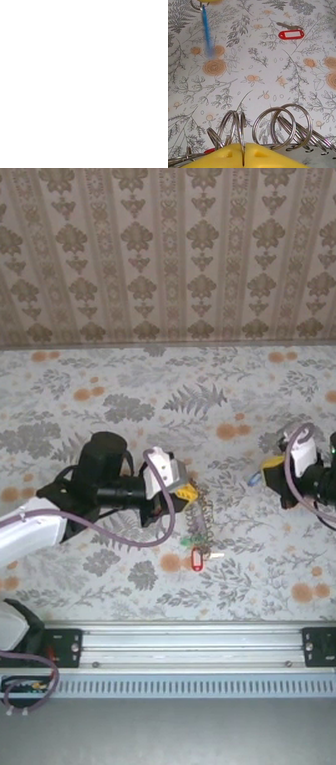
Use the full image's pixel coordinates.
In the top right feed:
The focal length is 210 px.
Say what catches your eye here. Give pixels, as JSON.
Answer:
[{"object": "blue-tagged key", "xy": [207, 32]}]

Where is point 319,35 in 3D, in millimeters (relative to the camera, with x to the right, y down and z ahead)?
(132, -95, 421)

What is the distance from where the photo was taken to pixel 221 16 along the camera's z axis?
0.452 m

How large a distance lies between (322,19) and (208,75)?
0.274 metres

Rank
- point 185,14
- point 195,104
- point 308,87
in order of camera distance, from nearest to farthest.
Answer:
point 195,104 < point 308,87 < point 185,14

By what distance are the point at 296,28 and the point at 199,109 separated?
0.254 m

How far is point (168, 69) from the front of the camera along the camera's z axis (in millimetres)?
352

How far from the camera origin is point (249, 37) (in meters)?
0.413

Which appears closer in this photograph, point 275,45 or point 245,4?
point 275,45

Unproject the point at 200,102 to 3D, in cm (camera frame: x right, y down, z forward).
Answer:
(-7.7, 2.7, 31.3)

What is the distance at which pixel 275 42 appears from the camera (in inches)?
15.96

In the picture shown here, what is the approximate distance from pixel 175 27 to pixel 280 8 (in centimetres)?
23.3

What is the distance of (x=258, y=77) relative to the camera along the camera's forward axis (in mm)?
348

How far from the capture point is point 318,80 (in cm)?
34.8

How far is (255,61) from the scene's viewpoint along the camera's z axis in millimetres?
370

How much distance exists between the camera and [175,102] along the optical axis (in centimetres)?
31.1

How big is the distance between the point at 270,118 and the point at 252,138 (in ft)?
0.128

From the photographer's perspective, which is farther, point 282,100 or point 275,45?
point 275,45
